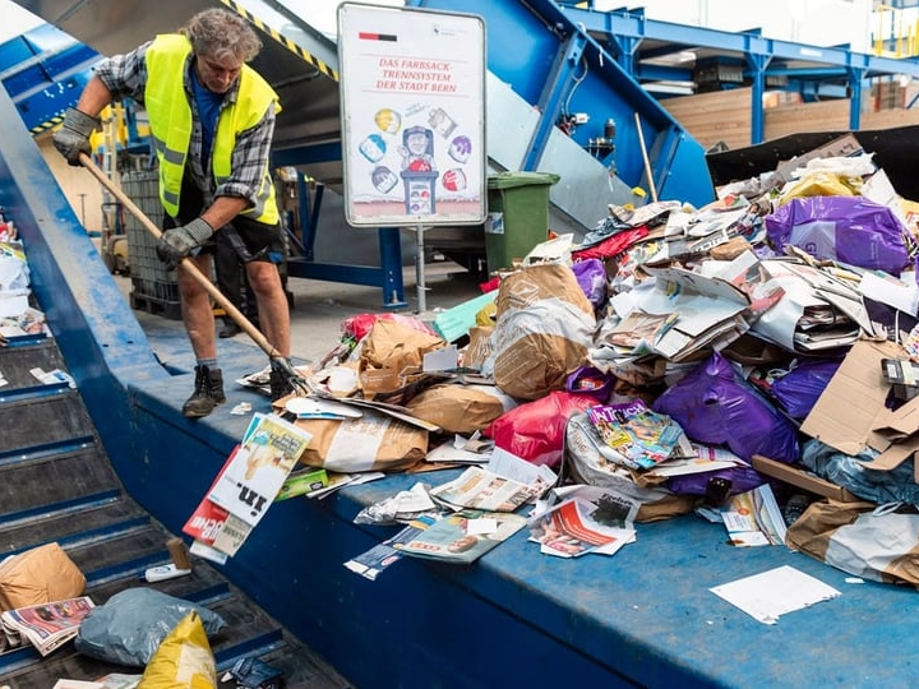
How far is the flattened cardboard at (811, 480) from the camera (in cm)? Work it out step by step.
Opposite edges: (751, 460), (860, 501)
Real span: about 26.7 cm
Span in pixels = sqrt((860 - 751)^2 + (501 - 460)^2) = 116 px
Focal length: about 820 px
Depth = focal length * real span / span in pixels = 820 * 26.7 / 116 = 188.7 cm
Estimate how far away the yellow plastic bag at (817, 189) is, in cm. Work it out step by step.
Opposite edges: (776, 203), (858, 192)
Real span: about 29.4 cm
Span in pixels = sqrt((858 - 776)^2 + (203 - 192)^2) = 83 px
Depth = focal length * real span / span in pixels = 820 * 29.4 / 83 = 290.5 cm
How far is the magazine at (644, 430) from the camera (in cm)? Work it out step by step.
Opposite edges: (601, 451), (676, 422)
Real span: about 20.0 cm
Span in pixels = sqrt((676 - 601)^2 + (451 - 422)^2) = 80 px
Depth = focal length * real span / span in pixels = 820 * 20.0 / 80 = 205.0 cm
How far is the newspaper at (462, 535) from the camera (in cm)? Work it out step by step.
Opposite edges: (402, 545), (512, 535)
Real span: about 25.4 cm
Span in pixels = sqrt((512 - 402)^2 + (545 - 535)^2) = 110 px
Depth = focal length * real span / span in pixels = 820 * 25.4 / 110 = 189.3 cm
